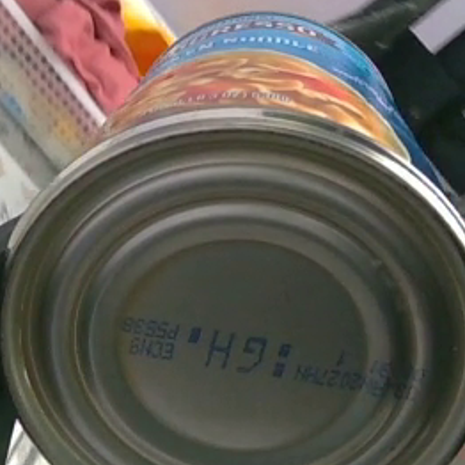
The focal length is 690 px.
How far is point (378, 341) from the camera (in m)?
0.11
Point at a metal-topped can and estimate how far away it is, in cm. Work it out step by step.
Location: (245, 341)
Edges: (25, 424), (439, 186)
Apparent size = √((439 − 25)² + (424 − 186)²) = 478 px
Physical size ≈ 7.7 cm
Depth = focal length × physical size / apparent size = 690 × 7.7 / 478 = 11.1 cm
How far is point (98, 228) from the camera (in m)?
0.10
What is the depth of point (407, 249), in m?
0.10
